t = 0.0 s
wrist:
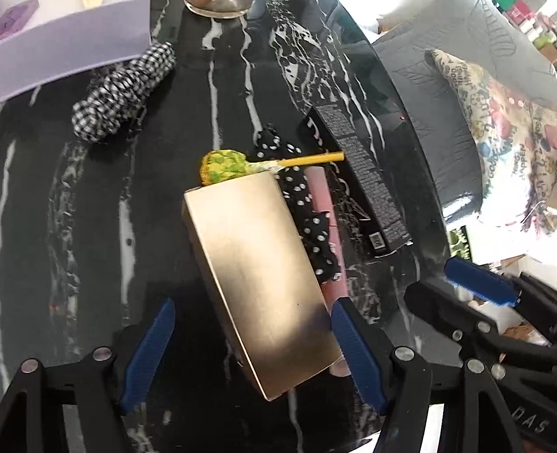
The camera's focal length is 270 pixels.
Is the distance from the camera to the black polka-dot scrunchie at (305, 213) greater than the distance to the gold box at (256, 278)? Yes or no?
Yes
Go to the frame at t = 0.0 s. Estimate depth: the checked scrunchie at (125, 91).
The checked scrunchie at (125, 91) appears at a camera distance of 12.7 cm.
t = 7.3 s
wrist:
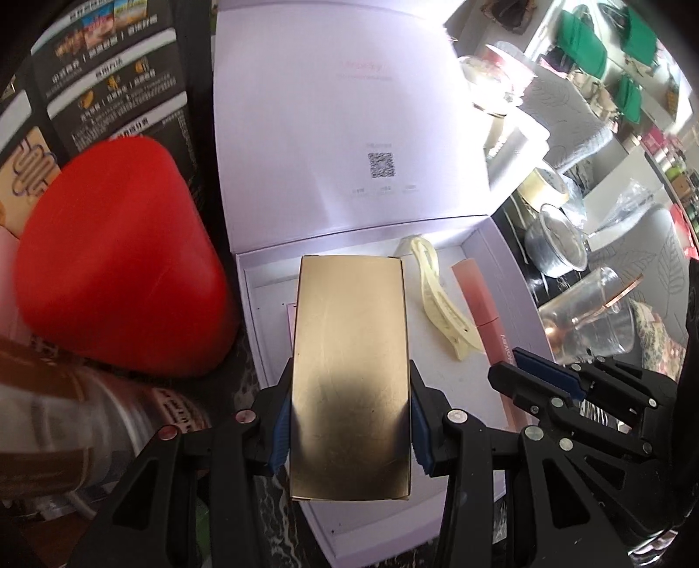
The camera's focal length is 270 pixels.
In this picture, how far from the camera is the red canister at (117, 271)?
The depth at the red canister at (117, 271) is 6.3 cm.
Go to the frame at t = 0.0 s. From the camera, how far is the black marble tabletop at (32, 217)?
Looking through the camera, the black marble tabletop at (32, 217) is about 11.3 cm away.
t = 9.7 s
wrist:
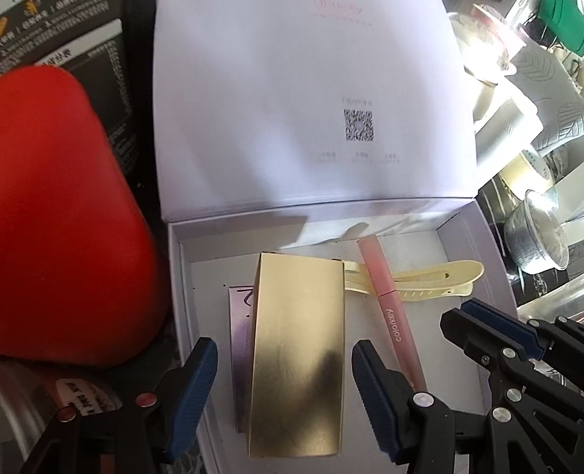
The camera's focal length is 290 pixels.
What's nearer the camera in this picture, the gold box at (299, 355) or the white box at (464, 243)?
From the camera's viewpoint, the closer of the gold box at (299, 355) and the white box at (464, 243) is the gold box.
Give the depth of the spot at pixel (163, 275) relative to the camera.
Along the camera's viewing axis, the spot at pixel (163, 275) is 15.1 cm out.
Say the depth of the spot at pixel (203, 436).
The camera's distance to the spot at pixel (203, 436) comes out to 10.0 cm.
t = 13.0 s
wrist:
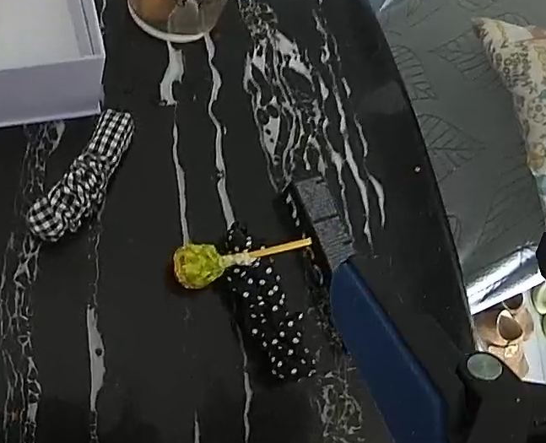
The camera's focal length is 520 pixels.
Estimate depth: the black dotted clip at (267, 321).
The image puts the black dotted clip at (267, 321) at a depth of 29.4 cm.
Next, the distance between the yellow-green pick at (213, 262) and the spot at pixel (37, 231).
The direct distance between the yellow-green pick at (213, 262) and the spot at pixel (37, 231) works out to 9.9 cm.
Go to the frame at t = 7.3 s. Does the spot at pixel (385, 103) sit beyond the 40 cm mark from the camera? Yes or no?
No
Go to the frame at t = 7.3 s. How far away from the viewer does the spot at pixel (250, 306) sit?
Measured from the camera, the spot at pixel (250, 306) is 16.7 cm away.
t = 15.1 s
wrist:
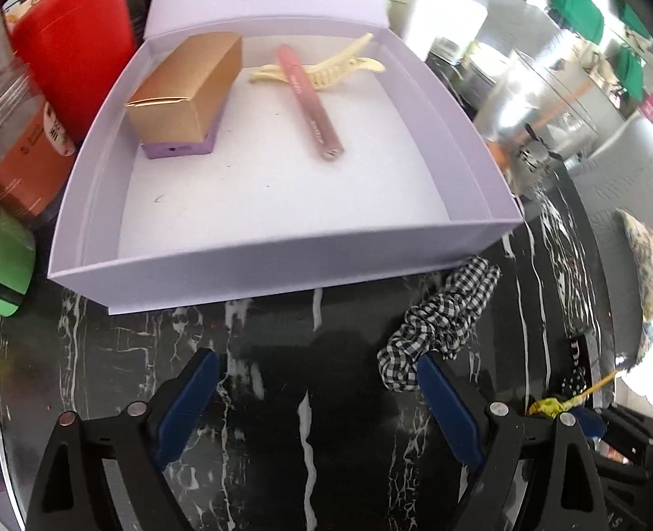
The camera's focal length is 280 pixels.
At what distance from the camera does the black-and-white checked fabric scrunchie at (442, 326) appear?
The z-distance from the camera to the black-and-white checked fabric scrunchie at (442, 326) is 13.6 cm.
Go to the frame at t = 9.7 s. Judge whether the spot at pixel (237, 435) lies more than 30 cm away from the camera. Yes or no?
No
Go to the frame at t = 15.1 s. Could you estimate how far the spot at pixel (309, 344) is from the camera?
The z-distance from the camera to the spot at pixel (309, 344) is 13.4 cm.
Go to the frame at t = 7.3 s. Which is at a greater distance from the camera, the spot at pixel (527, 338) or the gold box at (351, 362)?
Of the two, the spot at pixel (527, 338) and the gold box at (351, 362), the farther is the spot at pixel (527, 338).
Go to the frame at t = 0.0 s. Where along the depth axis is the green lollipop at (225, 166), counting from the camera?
Relative to the camera, the green lollipop at (225, 166) sits at a depth of 13.9 cm.
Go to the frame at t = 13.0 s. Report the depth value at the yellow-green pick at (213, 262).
The camera is separated from the yellow-green pick at (213, 262) by 29.0 cm.
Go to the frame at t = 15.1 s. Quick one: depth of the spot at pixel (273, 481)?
Along the camera's viewing axis, the spot at pixel (273, 481) is 10.5 cm out.
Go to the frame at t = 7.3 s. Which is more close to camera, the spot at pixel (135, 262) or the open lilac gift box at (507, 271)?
Of the spot at pixel (135, 262) and the open lilac gift box at (507, 271), the one in front from the camera's view is the spot at pixel (135, 262).
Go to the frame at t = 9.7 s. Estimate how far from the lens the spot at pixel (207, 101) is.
Measured from the camera, the spot at pixel (207, 101) is 13.2 cm away.
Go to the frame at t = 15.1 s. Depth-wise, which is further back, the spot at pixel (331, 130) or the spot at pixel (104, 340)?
Between the spot at pixel (331, 130) and the spot at pixel (104, 340), the greater distance from the camera belongs to the spot at pixel (331, 130).
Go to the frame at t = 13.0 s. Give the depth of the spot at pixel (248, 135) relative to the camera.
Seen from the camera, the spot at pixel (248, 135) lies at a depth of 36.3 cm.
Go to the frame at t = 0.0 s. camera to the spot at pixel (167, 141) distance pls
In camera coordinates, the spot at pixel (167, 141) has a depth of 15.7 cm.
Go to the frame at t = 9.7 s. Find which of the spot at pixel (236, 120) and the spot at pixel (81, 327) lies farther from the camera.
Between the spot at pixel (236, 120) and the spot at pixel (81, 327), the greater distance from the camera belongs to the spot at pixel (236, 120).
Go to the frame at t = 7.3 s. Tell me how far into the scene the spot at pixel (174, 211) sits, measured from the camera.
The distance between the lens and the spot at pixel (174, 211) is 8.4 cm.
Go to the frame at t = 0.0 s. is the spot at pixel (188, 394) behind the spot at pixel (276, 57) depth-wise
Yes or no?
No
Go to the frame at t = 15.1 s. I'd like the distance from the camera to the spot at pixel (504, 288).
The distance between the lens and the spot at pixel (504, 288) is 16.7 cm.
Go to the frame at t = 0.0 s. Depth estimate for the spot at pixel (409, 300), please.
The spot at pixel (409, 300) lies at roughly 12.8 cm from the camera.
